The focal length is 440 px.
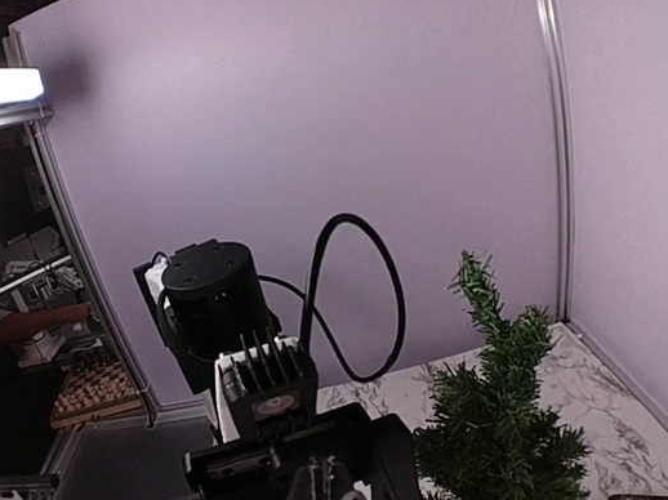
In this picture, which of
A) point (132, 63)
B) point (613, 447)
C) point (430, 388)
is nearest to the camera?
point (613, 447)

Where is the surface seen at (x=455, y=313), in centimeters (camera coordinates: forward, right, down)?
(97.1, 27.5, 14.3)

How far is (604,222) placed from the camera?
2.599 feet

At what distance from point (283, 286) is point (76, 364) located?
2.616ft

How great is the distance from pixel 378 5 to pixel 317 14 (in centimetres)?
11.3

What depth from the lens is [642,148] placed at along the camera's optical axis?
626 mm

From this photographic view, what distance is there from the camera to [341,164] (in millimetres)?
826

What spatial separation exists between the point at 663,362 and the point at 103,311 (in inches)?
44.05

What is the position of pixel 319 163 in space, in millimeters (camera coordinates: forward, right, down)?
(820, -27, -162)

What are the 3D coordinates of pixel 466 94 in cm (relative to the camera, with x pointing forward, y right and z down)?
(80.8, 25.9, -30.3)

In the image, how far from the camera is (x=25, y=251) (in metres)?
1.261

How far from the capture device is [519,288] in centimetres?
97.6

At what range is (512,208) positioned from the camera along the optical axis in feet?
2.971

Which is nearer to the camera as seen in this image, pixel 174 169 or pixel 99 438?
pixel 174 169

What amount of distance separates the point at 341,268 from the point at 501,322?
1.925ft

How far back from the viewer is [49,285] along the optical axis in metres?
0.967

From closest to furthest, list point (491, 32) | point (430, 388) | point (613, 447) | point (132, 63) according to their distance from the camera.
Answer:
point (613, 447), point (132, 63), point (491, 32), point (430, 388)

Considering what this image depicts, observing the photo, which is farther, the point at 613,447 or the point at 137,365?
the point at 137,365

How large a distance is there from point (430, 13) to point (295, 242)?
0.516 m

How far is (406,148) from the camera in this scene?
0.831 metres

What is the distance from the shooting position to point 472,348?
100.9 centimetres

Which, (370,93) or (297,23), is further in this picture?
(370,93)

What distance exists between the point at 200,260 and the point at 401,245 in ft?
2.199
